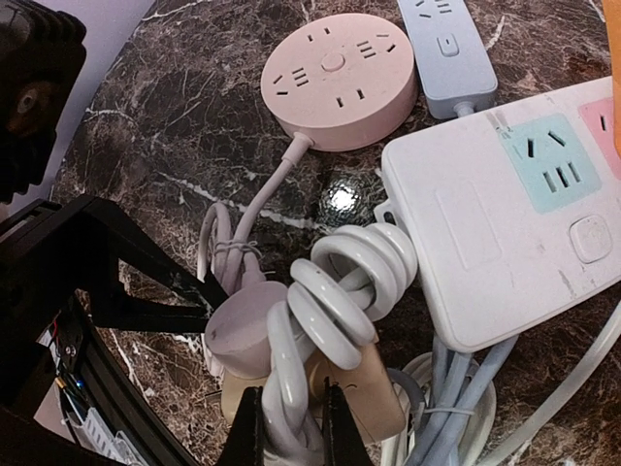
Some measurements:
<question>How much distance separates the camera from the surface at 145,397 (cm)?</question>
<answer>25.0 centimetres</answer>
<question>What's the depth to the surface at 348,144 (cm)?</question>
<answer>19.1 centimetres</answer>
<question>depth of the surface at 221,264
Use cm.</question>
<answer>16.0 centimetres</answer>
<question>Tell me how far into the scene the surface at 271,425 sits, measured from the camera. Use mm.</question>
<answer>72 millimetres</answer>
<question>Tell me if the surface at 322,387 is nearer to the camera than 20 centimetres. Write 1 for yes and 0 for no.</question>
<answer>1</answer>
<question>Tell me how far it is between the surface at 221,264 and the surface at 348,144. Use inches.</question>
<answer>3.9 inches</answer>
